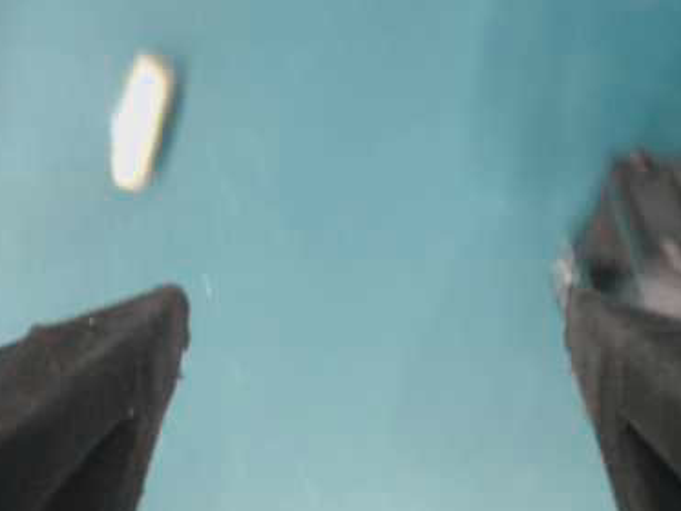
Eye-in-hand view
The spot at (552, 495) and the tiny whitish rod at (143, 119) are fourteen centimetres apart.
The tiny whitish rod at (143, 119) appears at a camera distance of twenty-eight centimetres.
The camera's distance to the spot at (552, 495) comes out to thirty-one centimetres.
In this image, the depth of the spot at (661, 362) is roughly twelve centimetres.
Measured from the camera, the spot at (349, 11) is twenty-eight centimetres away.
